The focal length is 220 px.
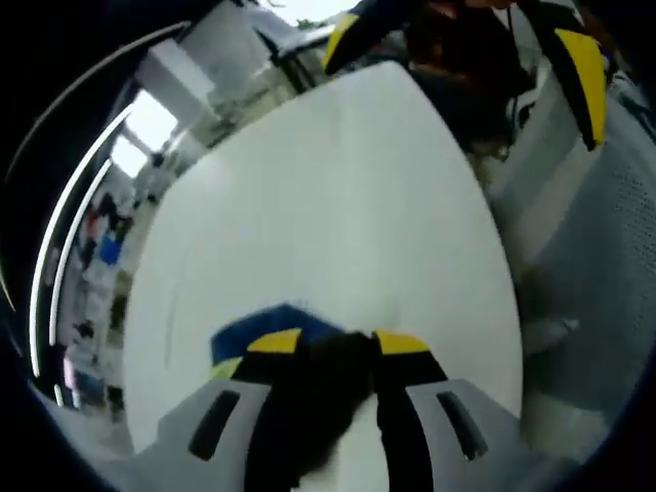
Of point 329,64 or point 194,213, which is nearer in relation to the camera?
point 329,64

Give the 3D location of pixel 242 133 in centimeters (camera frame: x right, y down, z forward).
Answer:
(-30.8, -34.8, 61.1)

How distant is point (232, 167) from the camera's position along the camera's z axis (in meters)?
0.50

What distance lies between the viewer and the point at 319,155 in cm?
34.6

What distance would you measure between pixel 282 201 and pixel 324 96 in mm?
331

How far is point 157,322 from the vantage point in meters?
0.38

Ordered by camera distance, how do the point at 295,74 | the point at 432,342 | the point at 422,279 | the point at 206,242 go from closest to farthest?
the point at 432,342 → the point at 422,279 → the point at 206,242 → the point at 295,74

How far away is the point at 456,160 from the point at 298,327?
0.851 feet

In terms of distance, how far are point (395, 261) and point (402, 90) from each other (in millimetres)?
347

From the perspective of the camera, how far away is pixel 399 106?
0.32 meters

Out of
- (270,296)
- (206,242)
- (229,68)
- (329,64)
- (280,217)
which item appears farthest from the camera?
(229,68)

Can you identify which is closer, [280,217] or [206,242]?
[280,217]

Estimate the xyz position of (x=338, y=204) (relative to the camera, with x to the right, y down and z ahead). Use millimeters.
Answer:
(3, -45, 276)

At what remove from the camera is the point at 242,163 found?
481mm

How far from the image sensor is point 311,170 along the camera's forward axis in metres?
0.34

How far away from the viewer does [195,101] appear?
9.063ft

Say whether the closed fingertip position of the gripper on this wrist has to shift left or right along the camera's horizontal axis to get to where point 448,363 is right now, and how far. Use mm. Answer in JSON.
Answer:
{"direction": "right", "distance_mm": 97}

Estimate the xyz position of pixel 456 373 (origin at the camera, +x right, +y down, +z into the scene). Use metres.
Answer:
(0.100, 0.111, 0.136)

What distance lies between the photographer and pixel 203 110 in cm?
294.6

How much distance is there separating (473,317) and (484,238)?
0.249ft

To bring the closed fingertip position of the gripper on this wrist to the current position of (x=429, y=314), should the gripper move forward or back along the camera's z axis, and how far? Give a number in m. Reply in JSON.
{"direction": "forward", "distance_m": 0.047}

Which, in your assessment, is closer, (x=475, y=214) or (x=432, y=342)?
(x=432, y=342)

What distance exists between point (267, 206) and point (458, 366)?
339mm

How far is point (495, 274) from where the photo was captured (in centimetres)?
15.6

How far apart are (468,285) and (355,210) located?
15.3 centimetres

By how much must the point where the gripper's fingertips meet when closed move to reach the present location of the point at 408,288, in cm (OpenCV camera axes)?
(6.9, -0.5, 6.7)

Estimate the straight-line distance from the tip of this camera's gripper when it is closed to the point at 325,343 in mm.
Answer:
38
